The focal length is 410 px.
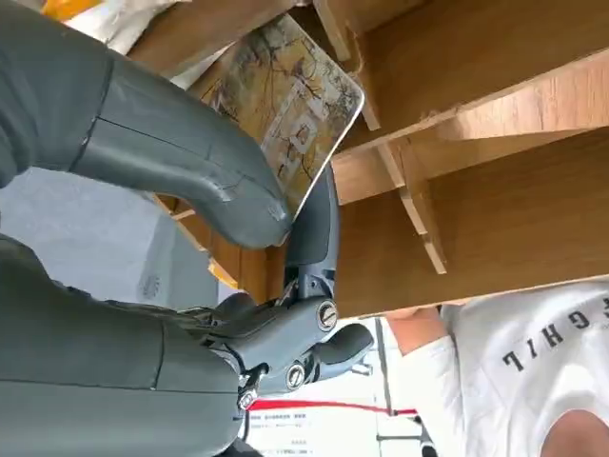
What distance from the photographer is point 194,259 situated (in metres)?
1.401

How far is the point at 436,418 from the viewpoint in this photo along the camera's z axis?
0.717 metres

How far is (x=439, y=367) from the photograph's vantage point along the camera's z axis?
733mm

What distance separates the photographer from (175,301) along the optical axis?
1293 millimetres

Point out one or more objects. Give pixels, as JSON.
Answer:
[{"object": "patterned card", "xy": [294, 90]}]
